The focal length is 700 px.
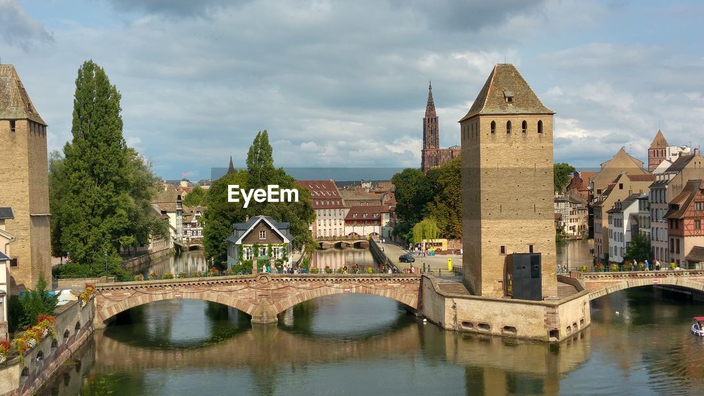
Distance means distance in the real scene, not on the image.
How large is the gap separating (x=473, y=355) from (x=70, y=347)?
23.3 m

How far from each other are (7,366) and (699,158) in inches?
2234

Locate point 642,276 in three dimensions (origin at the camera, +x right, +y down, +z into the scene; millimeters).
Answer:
(21198, 5711, 51664)

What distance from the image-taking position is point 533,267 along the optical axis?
44.8m

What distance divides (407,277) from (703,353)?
1901 cm

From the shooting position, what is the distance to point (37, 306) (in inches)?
1471

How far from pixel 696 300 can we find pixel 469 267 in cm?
2146

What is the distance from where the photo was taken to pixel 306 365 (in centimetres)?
3977

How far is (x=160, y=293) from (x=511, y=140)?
25.6 m

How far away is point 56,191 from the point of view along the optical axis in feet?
196

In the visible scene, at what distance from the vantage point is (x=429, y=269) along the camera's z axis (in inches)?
2187

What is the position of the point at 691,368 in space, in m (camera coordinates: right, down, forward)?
(17.92, 9.02, 37.52)

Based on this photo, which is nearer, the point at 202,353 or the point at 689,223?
the point at 202,353

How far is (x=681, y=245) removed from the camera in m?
58.7

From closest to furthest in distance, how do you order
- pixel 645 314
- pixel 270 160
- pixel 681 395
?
pixel 681 395
pixel 645 314
pixel 270 160

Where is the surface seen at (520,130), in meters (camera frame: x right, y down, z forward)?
(11.01, -4.43, 46.00)

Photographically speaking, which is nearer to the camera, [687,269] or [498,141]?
[498,141]

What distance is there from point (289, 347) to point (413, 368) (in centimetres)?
900

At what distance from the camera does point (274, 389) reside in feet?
116

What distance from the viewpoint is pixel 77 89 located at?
5518 cm

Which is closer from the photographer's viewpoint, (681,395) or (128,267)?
(681,395)

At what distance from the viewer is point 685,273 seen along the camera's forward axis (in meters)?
52.5

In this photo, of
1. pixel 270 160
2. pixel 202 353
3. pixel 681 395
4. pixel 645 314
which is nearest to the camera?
pixel 681 395
